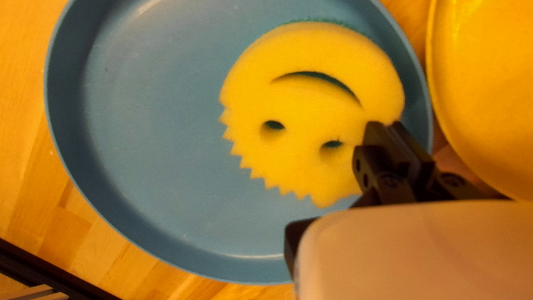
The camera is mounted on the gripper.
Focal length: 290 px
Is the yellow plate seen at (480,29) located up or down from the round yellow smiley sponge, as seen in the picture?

up

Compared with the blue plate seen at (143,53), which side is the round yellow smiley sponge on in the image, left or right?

right

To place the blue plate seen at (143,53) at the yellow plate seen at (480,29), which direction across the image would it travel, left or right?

right

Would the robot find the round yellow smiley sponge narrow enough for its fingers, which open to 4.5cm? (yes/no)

No

